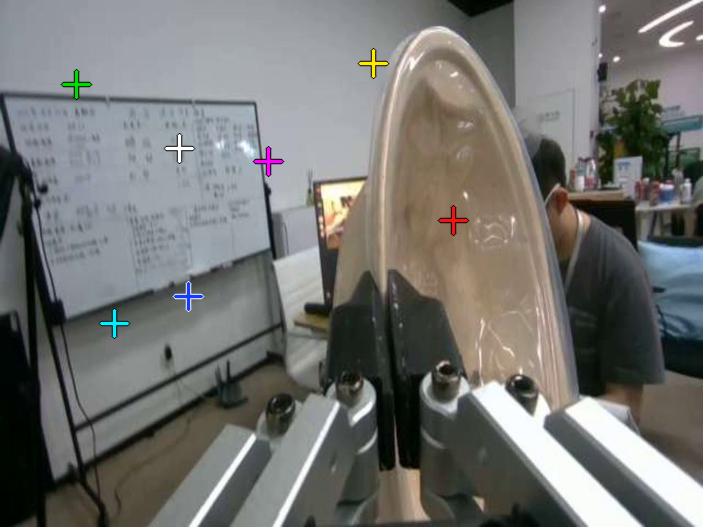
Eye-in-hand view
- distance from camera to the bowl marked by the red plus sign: 0.7 ft
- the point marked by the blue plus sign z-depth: 8.1 ft
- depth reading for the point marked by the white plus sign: 7.2 ft
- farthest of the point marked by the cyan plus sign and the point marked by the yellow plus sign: The point marked by the yellow plus sign
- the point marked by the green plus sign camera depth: 6.1 ft
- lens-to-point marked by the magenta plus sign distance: 8.8 ft
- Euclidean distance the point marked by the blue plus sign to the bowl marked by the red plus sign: 8.4 ft
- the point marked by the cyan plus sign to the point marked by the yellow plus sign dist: 8.7 ft
